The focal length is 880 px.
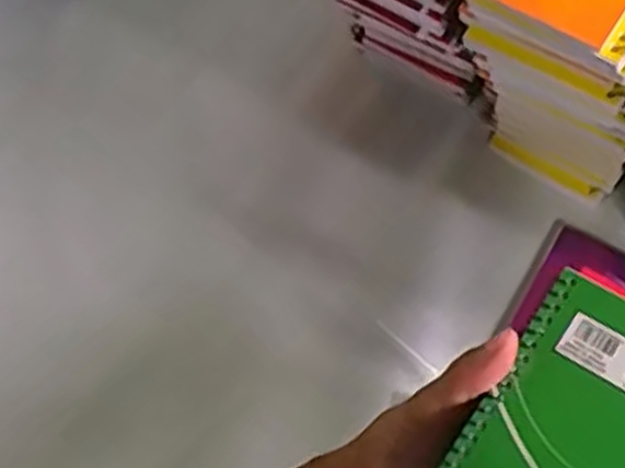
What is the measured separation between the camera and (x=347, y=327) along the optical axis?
552 mm

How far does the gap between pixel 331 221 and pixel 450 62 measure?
0.420ft

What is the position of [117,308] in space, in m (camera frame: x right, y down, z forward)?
(-0.118, 0.047, 0.594)

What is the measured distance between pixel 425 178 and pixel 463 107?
0.055 metres

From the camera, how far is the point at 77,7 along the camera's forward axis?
679 mm

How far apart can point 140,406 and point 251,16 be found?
0.290 meters

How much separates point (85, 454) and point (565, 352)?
33.4 cm

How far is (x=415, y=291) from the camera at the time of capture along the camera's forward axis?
547 millimetres

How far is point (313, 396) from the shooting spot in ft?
1.793

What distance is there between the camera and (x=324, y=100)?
23.56 inches

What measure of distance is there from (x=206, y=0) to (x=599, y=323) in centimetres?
44.1

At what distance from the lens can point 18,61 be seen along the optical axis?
668 millimetres

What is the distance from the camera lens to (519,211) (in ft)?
1.787

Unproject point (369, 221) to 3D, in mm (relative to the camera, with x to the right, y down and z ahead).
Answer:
(39, -8, 570)

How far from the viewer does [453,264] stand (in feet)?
1.792

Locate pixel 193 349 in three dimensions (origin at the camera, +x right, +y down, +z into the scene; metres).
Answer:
(-0.069, 0.071, 0.570)

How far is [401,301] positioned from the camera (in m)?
0.549

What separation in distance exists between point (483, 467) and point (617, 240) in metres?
0.239
